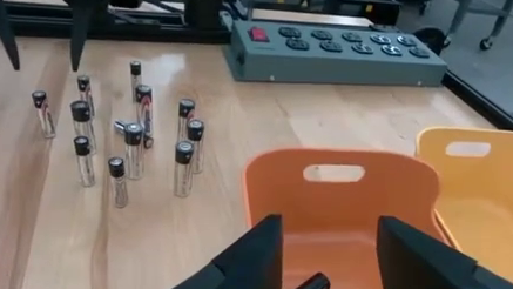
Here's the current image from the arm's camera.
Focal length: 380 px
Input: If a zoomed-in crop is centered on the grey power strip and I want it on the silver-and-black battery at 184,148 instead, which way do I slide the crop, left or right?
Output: Left.
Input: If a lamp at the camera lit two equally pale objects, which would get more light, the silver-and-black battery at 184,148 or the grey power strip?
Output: The silver-and-black battery.
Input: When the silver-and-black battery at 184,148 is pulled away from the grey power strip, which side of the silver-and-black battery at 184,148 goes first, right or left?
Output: Left.
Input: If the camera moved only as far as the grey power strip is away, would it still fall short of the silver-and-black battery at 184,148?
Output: No.
